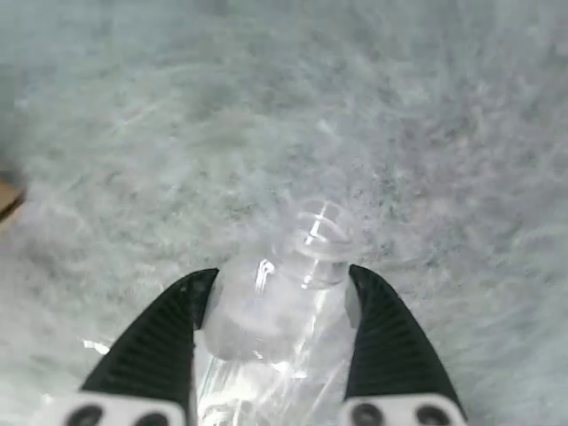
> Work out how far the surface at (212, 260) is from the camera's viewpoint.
17.7 cm
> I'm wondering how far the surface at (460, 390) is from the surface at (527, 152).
14.0 cm
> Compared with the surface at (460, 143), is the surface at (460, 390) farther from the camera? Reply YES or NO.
YES
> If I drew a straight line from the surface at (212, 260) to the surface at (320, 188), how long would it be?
5.9 cm
